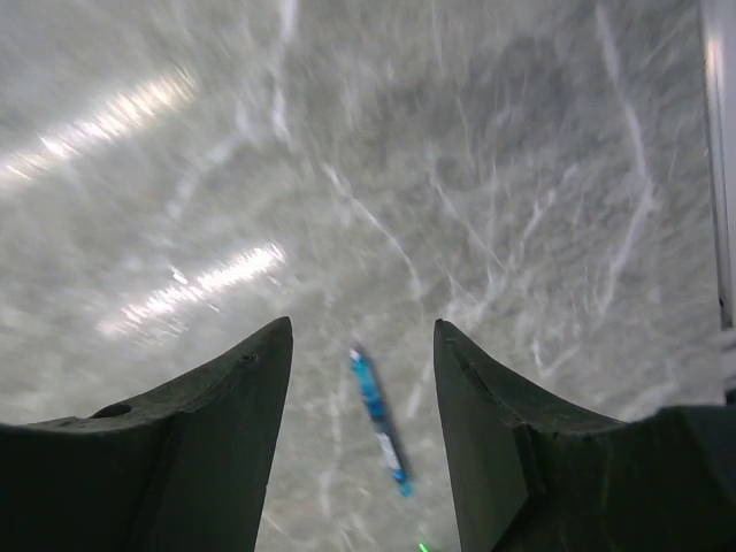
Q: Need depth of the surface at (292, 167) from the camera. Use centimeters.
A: 20.4
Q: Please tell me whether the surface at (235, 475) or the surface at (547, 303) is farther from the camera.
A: surface at (547, 303)
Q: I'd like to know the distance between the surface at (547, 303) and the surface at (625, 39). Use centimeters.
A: 13.0
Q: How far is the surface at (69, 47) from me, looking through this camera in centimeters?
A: 17.6
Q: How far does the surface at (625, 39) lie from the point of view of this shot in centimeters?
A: 19.2
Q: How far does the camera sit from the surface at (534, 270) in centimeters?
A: 23.8
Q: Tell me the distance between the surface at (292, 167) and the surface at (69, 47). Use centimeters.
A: 9.7
